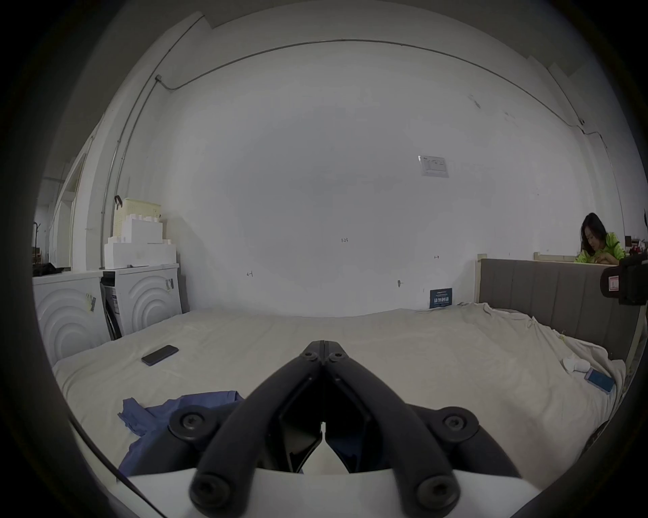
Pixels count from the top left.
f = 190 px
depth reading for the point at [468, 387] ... 13.4 inches
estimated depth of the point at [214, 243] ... 49.7 inches
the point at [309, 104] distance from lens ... 45.6 inches
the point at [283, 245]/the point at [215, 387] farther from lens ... the point at [283, 245]
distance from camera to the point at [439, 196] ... 43.9 inches
